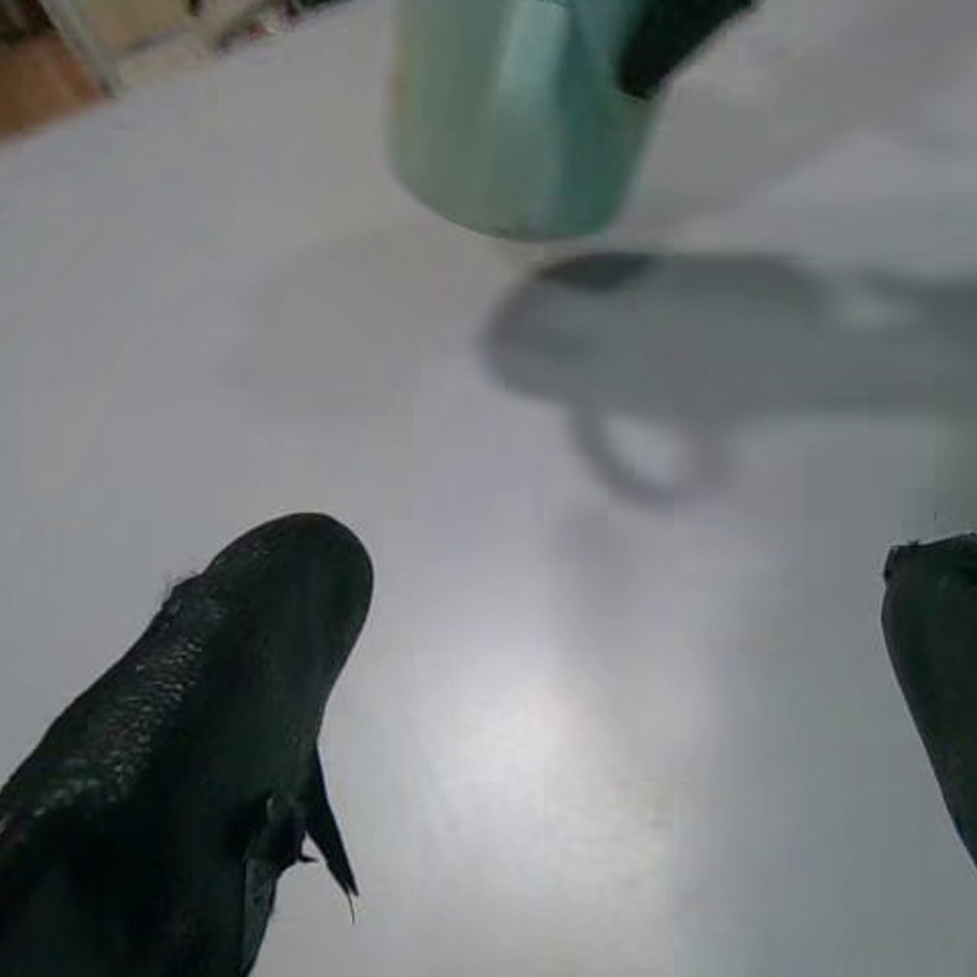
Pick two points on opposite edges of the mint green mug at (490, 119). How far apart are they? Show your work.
Actual span ≈ 7.2 cm
Opposite edges: (391, 119), (652, 119)
Span in pixels = 652 - 391 = 261 px
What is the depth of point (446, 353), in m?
0.279
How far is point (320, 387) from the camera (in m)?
0.281
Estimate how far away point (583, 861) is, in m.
0.174
